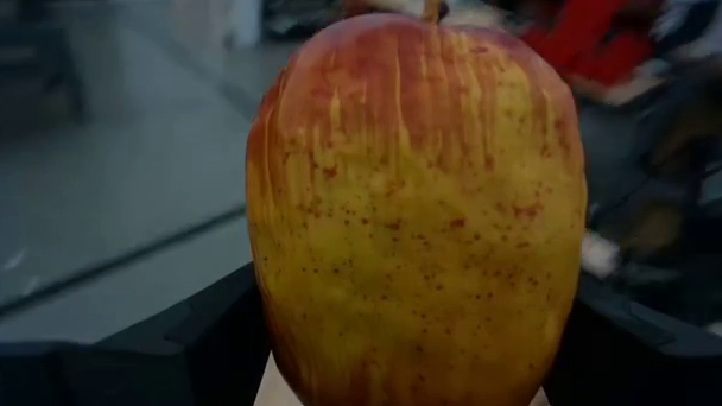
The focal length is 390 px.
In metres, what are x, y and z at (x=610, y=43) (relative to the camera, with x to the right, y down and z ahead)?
(1.249, -0.798, 1.896)

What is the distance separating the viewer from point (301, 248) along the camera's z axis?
6.7 centimetres

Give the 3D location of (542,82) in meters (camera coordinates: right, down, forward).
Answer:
(0.032, -0.021, 0.068)

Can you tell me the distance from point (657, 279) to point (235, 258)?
1.660 metres

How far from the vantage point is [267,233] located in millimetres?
71

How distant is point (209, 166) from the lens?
7.285ft

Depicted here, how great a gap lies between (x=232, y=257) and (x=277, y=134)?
1.834 m

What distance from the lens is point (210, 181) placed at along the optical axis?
7.009ft

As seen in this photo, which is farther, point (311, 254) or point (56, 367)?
point (311, 254)

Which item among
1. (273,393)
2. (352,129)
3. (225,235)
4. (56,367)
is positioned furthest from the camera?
(225,235)

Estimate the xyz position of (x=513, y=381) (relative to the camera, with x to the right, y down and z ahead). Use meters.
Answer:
(0.028, 0.032, 0.069)

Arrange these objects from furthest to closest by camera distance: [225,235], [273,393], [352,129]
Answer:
[225,235], [273,393], [352,129]

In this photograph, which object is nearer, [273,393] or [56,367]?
[56,367]

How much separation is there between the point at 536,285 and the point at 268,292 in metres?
0.049

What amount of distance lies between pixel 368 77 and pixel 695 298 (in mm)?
455

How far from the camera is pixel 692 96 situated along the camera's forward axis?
6.048 feet

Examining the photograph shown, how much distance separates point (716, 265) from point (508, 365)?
1.473ft

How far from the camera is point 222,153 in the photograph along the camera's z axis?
2337 mm

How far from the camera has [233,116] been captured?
264.9 cm

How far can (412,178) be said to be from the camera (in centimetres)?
6.2

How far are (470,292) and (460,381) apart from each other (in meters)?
0.017

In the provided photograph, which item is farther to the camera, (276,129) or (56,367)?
(276,129)

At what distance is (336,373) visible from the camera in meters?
0.070
